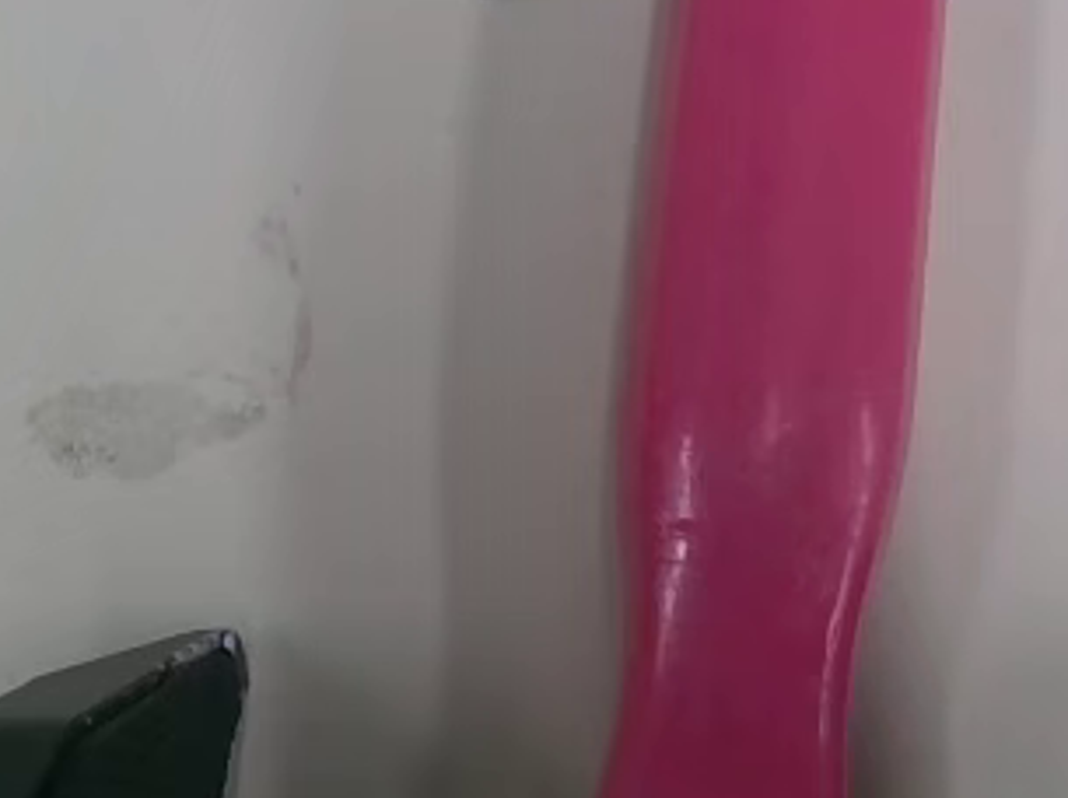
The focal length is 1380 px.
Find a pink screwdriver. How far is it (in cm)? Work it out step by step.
Pixel: (775, 292)
Endpoints: (619, 535), (878, 558)
Apparent size = √((878 - 619)² + (558 - 535)²) = 260 px
True size ≈ 1.7 cm
Depth = focal length · true size / apparent size = 1380 · 1.7 / 260 = 9.0 cm
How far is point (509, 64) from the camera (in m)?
0.111
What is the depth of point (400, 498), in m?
0.104
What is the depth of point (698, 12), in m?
0.097
